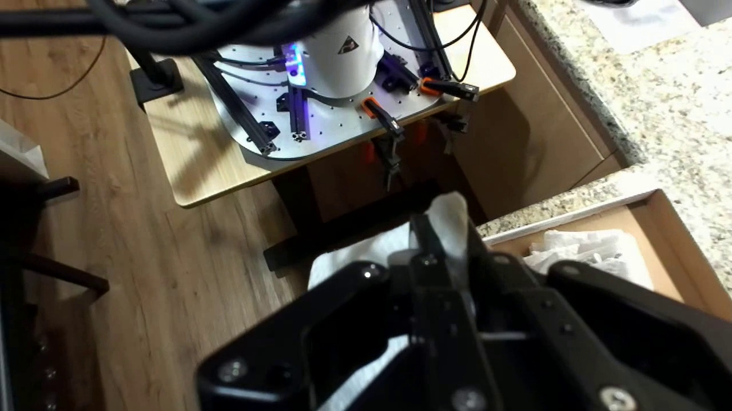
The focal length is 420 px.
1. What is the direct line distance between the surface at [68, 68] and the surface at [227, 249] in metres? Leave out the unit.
1.16
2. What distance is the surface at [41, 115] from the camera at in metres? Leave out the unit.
1.78
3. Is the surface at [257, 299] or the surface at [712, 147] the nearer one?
surface at [712, 147]
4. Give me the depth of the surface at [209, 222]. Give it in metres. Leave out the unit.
1.61
